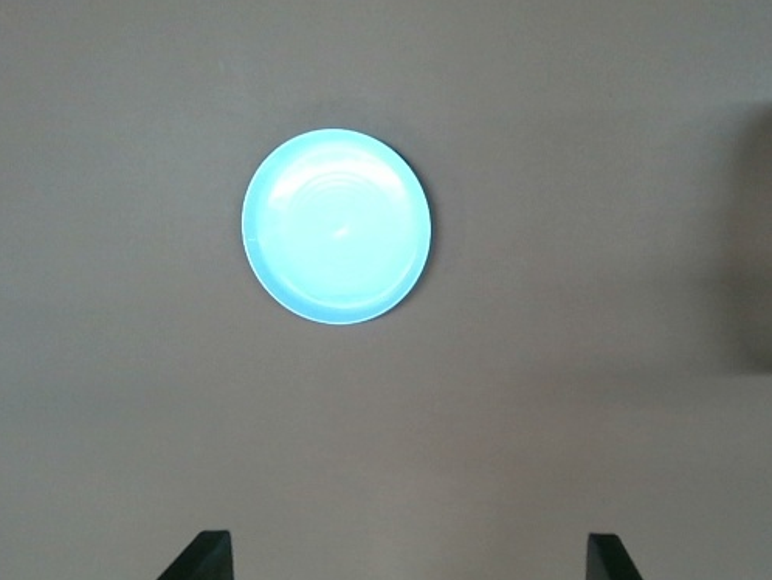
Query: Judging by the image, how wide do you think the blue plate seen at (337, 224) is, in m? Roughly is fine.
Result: About 0.18 m.
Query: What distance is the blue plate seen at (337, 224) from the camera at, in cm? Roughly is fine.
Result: About 59 cm.
